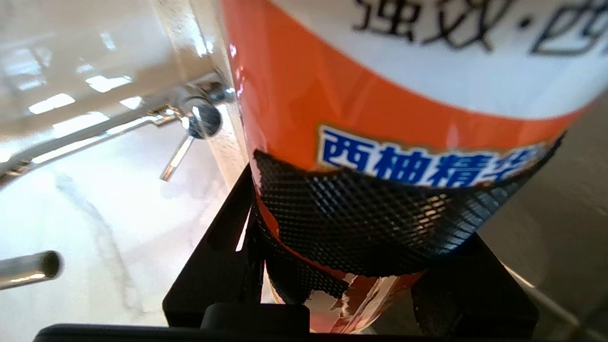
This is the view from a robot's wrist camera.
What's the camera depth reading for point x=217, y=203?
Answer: 0.618 m.
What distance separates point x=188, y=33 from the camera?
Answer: 0.417 m.
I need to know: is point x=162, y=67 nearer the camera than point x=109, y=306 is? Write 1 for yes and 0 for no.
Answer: 1
